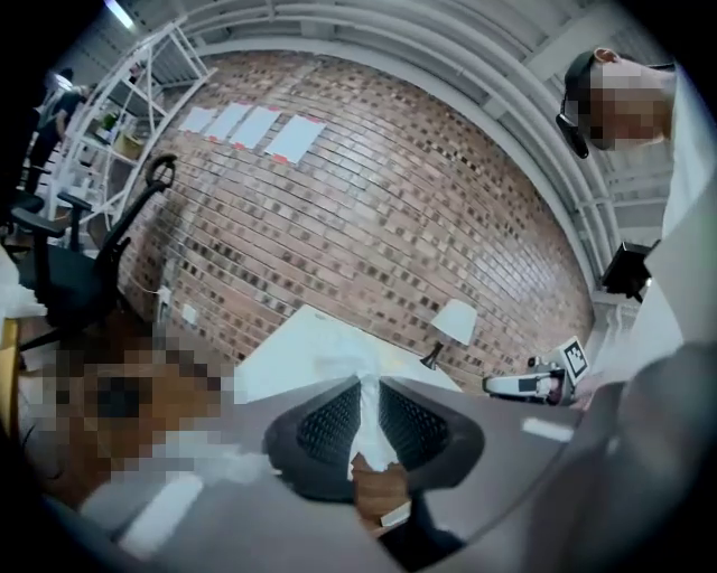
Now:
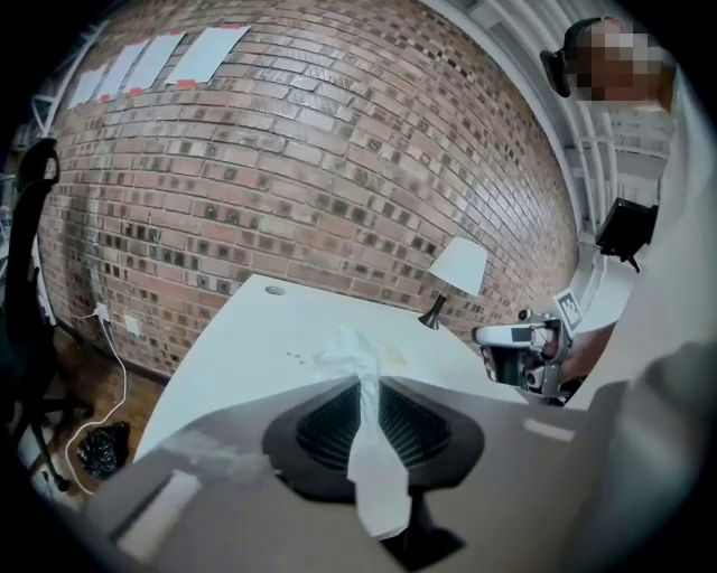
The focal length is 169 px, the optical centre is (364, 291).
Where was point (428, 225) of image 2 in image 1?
[433, 288]
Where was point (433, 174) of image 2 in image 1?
[440, 252]
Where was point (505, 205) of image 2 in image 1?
[504, 274]
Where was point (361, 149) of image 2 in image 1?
[391, 234]
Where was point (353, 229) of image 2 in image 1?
[379, 287]
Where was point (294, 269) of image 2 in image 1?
[334, 306]
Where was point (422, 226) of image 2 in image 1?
[429, 289]
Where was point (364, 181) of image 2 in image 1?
[390, 256]
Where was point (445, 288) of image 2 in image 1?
[445, 339]
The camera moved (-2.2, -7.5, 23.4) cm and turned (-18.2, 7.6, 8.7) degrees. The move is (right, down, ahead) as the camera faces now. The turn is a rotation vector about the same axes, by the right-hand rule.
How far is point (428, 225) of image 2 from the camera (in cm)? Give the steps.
Match in image 1: (433, 288)
Lens distortion: small
Corrected for the turn = (433, 288) rotated by (18.2, -7.6, -8.7) degrees = (406, 224)
Disparity in x = 406 - 428 = -22 px
Pixels from centre = 406 - 364 = 42 px
Depth = (focal length * move right - pixels from centre * move ahead) / disparity = (169 * (-2.2) - 42 * 23.4) / (-22) = (-371.8 - 982.8) / (-22) = -1354.6 / (-22) = 61.6 cm
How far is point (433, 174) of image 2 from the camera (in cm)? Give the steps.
Match in image 1: (440, 252)
Lens distortion: too large to triangulate
Depth: about 54.9 cm
